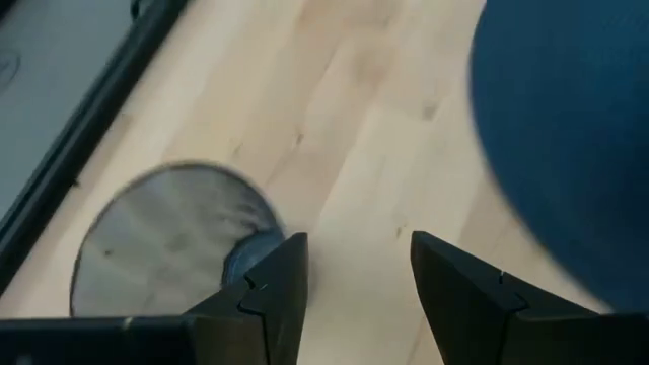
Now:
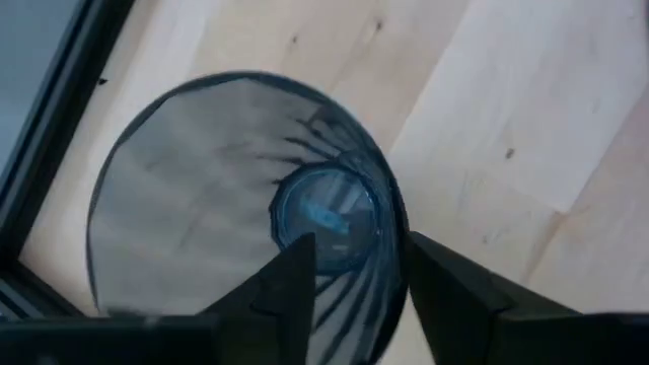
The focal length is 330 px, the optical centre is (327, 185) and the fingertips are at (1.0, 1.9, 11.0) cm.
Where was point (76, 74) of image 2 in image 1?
[53, 183]
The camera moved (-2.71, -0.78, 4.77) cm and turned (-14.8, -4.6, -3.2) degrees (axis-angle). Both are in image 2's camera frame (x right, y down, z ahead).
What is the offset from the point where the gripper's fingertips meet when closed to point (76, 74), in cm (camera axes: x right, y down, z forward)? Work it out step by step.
In image 1: (53, 183)
Lens distortion: small, but the shift is too small to rely on once the turn is undone
Depth ≈ 22.6 cm
Right of the camera ≈ -17.4 cm
Down from the camera ≈ -7.7 cm
Offset = (right, down, depth) − fingertips = (-17.4, -7.7, 22.6) − (1.0, 1.9, 11.0) = (-18.4, -9.6, 11.6) cm
If I closed now, would that point be between the fingertips? no
